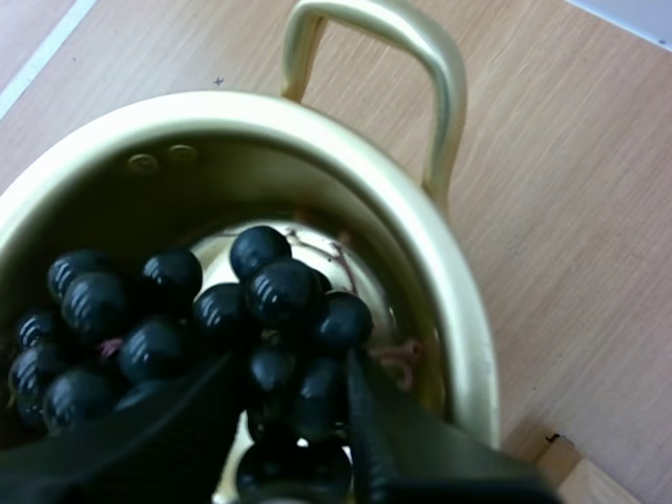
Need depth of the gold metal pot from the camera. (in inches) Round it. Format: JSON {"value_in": 6}
